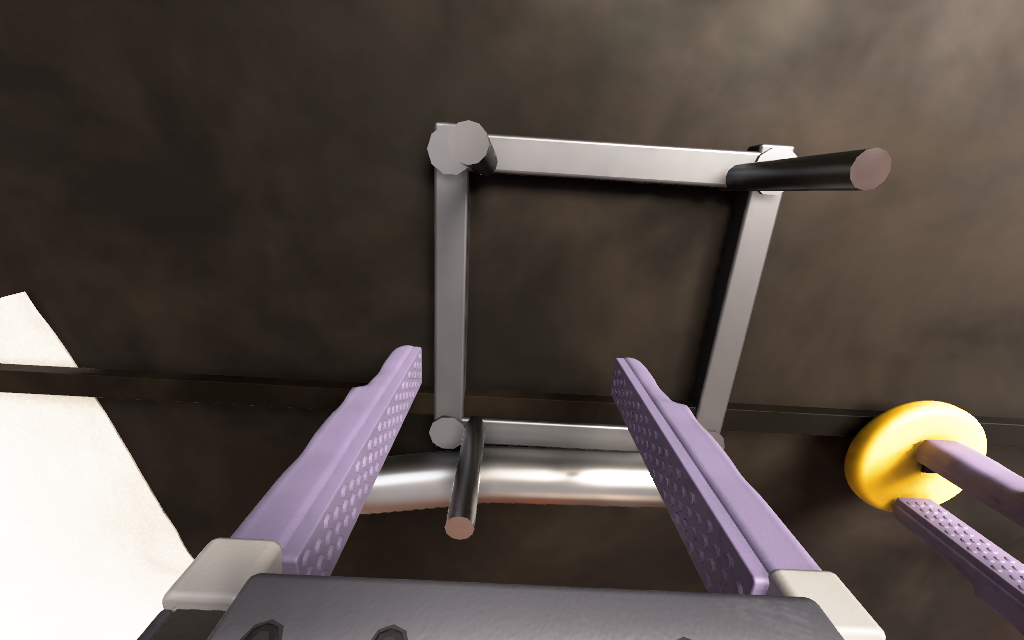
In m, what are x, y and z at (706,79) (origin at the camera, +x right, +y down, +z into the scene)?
(0.076, -0.094, 0.152)

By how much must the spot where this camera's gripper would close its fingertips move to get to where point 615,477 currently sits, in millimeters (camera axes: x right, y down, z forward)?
(46, 52, 15)

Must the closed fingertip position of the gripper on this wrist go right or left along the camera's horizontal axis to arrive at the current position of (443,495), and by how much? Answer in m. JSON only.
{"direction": "left", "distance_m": 0.034}

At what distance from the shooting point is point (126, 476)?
0.210m

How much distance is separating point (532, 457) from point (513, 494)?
1.8 centimetres

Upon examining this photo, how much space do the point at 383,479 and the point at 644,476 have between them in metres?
0.122

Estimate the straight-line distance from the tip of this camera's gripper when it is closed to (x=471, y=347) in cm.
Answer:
3.1

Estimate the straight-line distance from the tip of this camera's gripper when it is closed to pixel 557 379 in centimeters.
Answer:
3.4

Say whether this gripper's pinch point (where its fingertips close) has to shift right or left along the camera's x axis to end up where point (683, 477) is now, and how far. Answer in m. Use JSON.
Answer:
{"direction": "right", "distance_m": 0.041}

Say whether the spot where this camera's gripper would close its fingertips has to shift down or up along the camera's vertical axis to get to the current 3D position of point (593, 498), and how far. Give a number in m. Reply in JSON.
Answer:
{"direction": "down", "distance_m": 0.062}

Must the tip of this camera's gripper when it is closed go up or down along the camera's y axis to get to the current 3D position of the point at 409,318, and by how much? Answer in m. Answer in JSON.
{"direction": "up", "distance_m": 0.022}

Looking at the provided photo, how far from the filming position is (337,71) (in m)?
0.152

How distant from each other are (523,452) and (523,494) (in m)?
0.019

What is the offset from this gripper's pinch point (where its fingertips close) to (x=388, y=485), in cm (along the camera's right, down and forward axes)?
(-6.0, 5.6, 1.6)

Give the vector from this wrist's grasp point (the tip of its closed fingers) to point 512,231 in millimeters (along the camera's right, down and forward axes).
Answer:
(-2, -60, 4)

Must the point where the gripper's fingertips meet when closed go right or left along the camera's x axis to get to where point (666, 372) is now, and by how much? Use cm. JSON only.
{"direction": "right", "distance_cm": 7.3}

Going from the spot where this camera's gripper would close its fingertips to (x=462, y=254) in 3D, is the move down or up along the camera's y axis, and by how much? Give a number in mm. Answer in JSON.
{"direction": "up", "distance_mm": 49}

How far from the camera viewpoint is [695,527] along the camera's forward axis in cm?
9.2

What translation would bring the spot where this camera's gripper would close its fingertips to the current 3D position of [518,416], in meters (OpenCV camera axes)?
(0.001, 0.026, 0.023)

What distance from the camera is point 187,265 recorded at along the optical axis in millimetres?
175
